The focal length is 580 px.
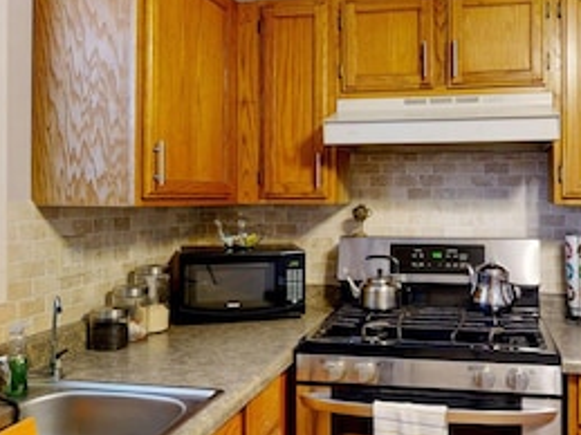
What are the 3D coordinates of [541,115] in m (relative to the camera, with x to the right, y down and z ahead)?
(0.85, -0.35, 1.84)

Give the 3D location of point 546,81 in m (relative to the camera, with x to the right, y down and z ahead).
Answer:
(0.94, -0.50, 1.99)

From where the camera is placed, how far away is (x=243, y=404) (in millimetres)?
1499

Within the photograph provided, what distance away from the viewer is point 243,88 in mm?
2344

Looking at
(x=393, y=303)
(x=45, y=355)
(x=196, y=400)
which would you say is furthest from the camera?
(x=393, y=303)

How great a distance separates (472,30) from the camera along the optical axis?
2085 millimetres

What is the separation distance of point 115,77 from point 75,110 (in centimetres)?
15

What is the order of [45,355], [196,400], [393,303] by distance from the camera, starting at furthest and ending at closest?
[393,303] → [45,355] → [196,400]

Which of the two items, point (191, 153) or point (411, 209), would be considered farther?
point (411, 209)

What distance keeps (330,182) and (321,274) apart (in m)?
0.52

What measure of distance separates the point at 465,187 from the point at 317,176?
655 mm

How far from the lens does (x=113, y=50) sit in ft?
5.57

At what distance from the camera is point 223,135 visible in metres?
2.26

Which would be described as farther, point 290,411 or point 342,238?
point 342,238

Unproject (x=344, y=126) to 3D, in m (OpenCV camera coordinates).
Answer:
(0.21, -0.33, 2.06)

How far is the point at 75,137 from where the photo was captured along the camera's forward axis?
173 centimetres

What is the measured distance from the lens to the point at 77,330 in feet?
6.34

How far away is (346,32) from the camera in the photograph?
2.23m

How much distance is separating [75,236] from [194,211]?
2.77 ft

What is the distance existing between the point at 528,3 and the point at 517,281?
3.51ft

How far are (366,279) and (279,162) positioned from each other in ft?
1.96

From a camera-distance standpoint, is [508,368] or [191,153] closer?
[508,368]

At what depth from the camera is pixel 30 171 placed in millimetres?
1756
